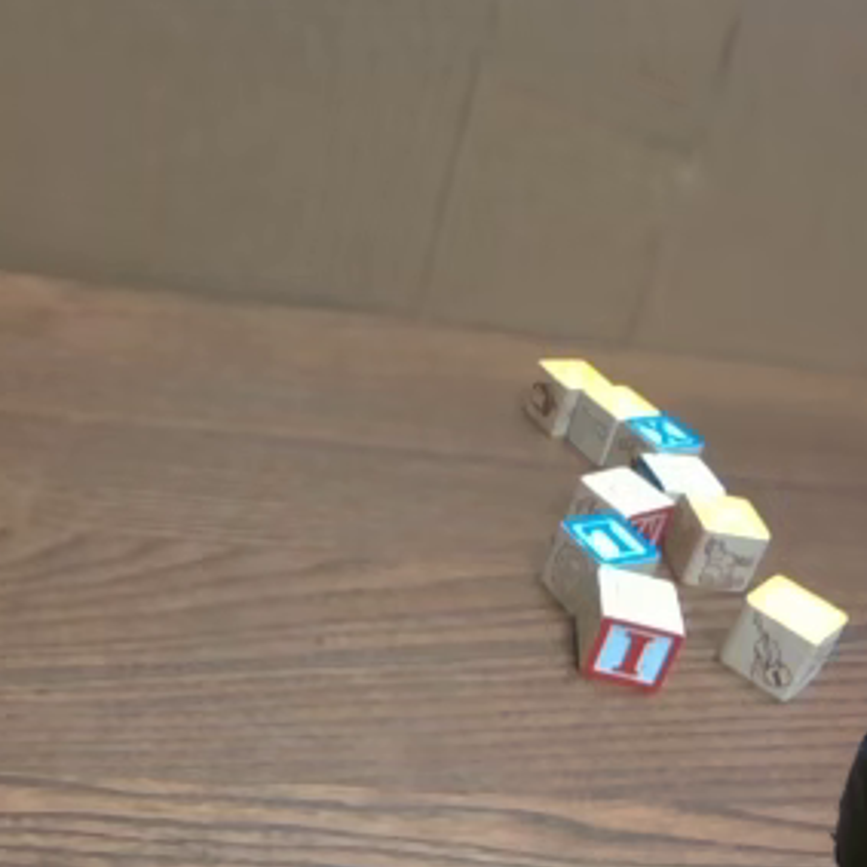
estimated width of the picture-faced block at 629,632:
1.4 inches
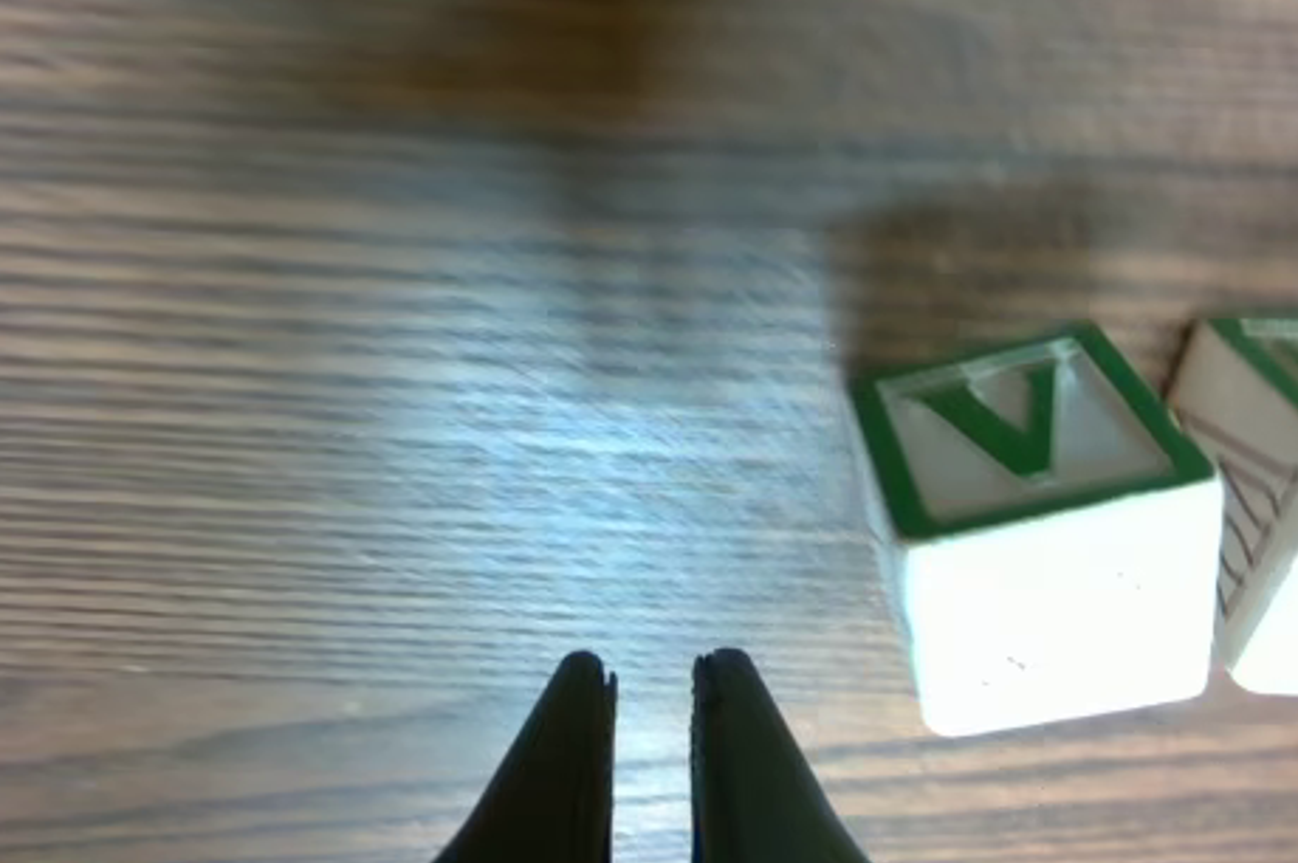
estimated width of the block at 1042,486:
1.2 inches
